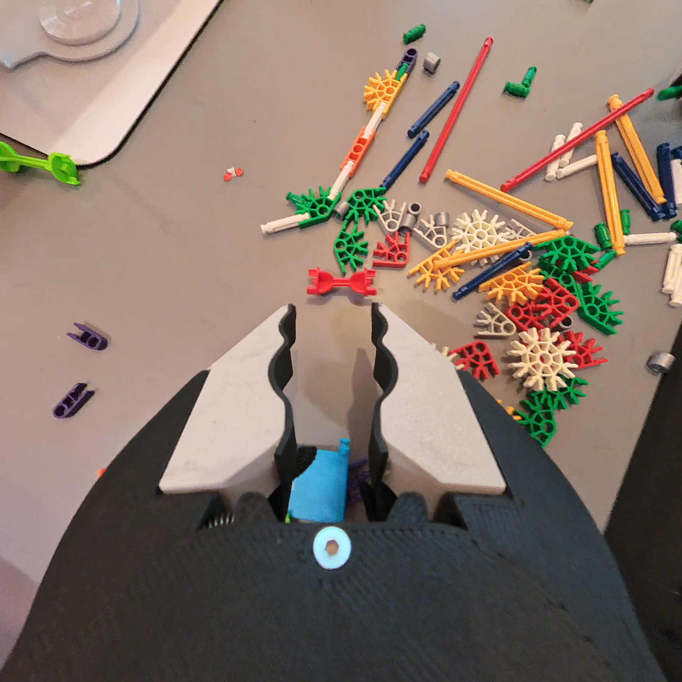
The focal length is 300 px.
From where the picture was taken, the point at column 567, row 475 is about 18 cm away.
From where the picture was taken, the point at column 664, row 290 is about 20 cm away.
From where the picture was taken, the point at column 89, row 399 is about 19 cm away.
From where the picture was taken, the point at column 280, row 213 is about 21 cm away.
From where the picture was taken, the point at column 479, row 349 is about 19 cm away.
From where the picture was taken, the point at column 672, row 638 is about 15 cm away.
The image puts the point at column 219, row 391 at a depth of 8 cm.
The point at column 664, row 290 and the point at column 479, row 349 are 13 cm apart.
